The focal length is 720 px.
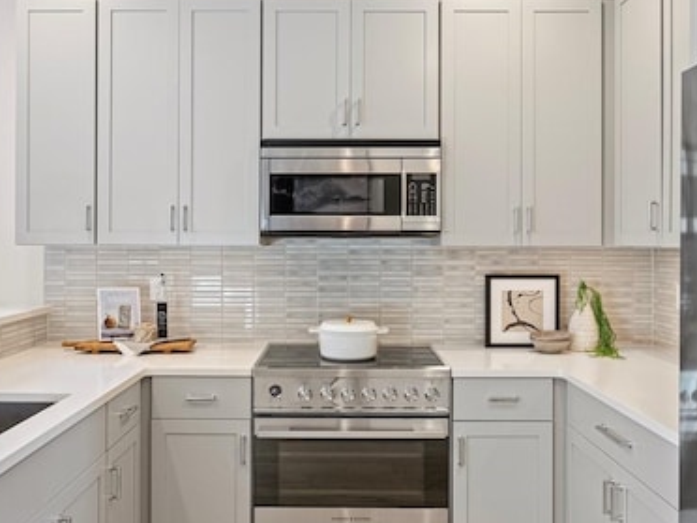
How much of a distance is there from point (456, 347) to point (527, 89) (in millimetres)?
1174

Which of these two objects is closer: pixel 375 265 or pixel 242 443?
pixel 242 443

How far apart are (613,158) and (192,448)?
2.07 meters

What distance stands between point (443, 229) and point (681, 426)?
161 centimetres

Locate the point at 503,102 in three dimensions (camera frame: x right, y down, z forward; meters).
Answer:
(0.65, -0.67, 3.05)

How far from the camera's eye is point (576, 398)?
2.67 metres

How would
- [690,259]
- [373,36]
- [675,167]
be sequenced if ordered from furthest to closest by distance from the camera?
[373,36], [675,167], [690,259]

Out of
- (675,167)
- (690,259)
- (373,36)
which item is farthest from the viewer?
(373,36)

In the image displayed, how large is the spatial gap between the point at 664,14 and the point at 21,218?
2.61 meters

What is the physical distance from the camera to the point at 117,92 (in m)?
3.02

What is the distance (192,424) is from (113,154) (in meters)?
1.17

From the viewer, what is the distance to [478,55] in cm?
304

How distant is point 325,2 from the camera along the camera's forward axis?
9.89 feet

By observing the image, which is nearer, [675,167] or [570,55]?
[675,167]

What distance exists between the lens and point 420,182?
3.00m

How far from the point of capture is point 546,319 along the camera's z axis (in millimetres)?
3316

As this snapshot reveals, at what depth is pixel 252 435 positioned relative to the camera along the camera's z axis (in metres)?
2.76

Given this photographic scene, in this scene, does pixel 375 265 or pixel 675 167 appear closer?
pixel 675 167

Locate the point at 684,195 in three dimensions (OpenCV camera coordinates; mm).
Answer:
(707, -138, 1542)

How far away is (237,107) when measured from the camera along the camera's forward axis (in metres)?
3.03

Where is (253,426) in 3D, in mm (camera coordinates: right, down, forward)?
(-361, 627, 2762)

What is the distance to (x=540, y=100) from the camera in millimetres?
3055

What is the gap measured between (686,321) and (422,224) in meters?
1.55
